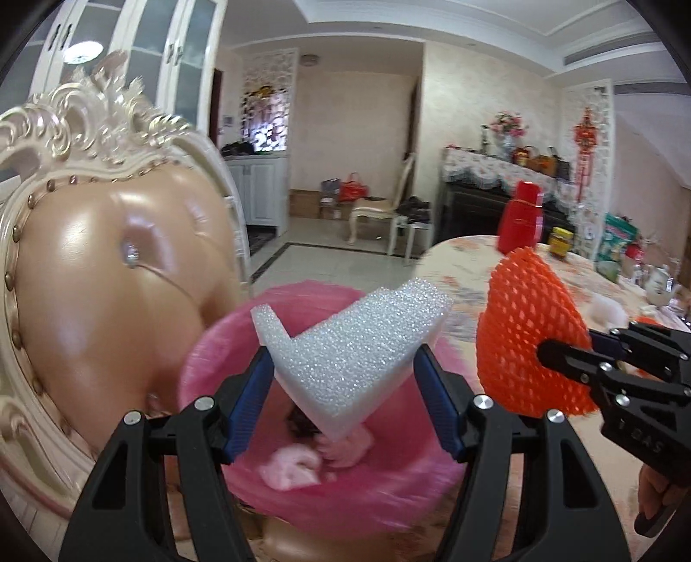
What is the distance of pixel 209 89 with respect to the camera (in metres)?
1.216

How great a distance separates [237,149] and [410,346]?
135.91 inches

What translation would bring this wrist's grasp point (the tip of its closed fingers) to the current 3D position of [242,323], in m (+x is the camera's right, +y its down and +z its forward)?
(-0.107, 0.005, 0.134)

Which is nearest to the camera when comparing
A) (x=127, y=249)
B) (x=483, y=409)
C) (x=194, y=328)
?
(x=483, y=409)

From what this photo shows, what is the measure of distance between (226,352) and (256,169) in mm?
3059

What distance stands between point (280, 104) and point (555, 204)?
11.106 feet

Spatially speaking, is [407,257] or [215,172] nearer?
[215,172]

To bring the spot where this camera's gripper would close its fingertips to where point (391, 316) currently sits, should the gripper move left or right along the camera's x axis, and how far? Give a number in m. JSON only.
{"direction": "right", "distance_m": 0.021}

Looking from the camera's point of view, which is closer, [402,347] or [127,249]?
[402,347]

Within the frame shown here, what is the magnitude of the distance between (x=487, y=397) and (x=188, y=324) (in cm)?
25.0

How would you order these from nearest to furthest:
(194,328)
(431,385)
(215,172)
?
(431,385) → (194,328) → (215,172)

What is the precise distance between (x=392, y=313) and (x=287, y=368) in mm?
51

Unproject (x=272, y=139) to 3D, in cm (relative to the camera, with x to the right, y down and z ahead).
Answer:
(-90.0, -180.5, 288.2)

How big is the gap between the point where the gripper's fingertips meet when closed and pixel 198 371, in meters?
0.146

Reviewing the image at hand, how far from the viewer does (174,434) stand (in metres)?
0.060

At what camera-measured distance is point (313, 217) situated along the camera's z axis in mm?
4001

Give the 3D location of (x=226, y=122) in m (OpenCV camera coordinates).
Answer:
(-1.466, -2.009, 2.627)

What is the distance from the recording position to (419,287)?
129 mm

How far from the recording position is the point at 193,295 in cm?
25.0

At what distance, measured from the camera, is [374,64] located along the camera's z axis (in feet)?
9.079

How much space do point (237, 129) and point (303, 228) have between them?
1657 mm

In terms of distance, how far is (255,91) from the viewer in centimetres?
259.1

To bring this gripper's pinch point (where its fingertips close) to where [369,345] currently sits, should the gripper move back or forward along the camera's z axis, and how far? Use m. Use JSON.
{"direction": "back", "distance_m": 0.027}

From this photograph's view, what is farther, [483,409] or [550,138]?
[550,138]

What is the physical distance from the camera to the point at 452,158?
2.132 meters

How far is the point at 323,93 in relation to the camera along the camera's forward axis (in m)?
3.340

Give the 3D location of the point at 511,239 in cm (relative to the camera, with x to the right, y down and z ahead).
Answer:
(48.9, -13.4, 66.3)
